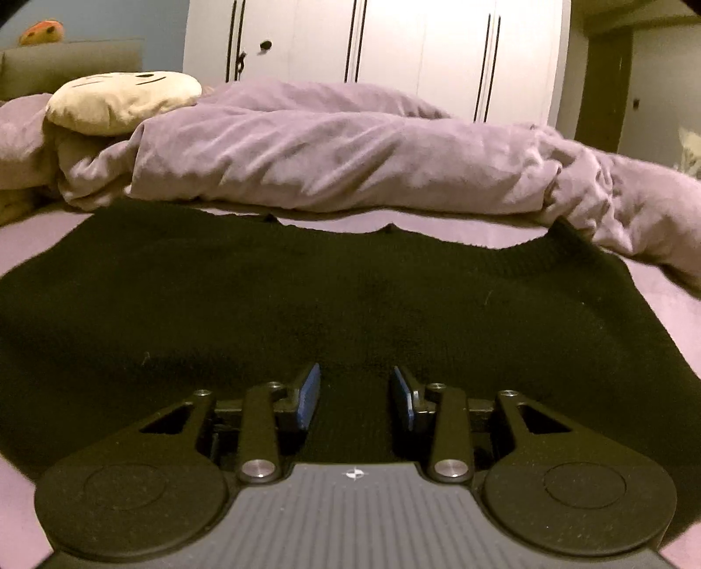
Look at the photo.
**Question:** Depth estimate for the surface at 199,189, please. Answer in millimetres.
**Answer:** 385 mm.

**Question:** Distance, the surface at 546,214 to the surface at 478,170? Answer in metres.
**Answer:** 0.144 m.

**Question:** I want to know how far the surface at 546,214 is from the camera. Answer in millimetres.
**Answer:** 438 mm.

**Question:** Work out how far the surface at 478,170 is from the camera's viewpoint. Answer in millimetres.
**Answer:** 397 mm.

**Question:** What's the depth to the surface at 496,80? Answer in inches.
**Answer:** 58.3 in.

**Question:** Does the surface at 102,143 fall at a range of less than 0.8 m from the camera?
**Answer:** Yes.

